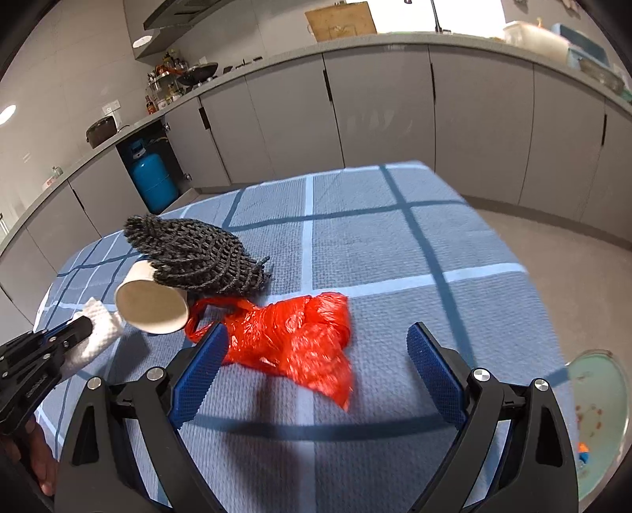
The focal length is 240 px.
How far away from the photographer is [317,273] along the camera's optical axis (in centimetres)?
20.5

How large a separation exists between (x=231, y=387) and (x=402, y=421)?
11.4 cm

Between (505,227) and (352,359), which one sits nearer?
(352,359)

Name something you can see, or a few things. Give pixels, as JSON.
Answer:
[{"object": "basin", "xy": [604, 395]}]

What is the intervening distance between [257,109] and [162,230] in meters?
1.16

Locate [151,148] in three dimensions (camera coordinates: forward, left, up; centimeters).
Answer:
(141.3, 126.3, 85.6)

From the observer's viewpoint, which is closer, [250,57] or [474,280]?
[474,280]

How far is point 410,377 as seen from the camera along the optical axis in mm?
128

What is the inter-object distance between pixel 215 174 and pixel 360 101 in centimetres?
110.3

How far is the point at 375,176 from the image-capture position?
30.7cm

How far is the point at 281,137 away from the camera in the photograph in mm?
1118

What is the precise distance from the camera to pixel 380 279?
0.612ft

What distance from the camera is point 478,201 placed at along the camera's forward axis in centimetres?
90.8

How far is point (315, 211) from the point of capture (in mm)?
273

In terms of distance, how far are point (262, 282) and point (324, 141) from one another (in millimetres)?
1028

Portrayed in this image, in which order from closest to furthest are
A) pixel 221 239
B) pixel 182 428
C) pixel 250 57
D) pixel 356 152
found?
pixel 182 428, pixel 221 239, pixel 356 152, pixel 250 57

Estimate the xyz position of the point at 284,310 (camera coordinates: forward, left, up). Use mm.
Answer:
(139, 18, -30)

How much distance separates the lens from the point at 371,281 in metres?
0.19
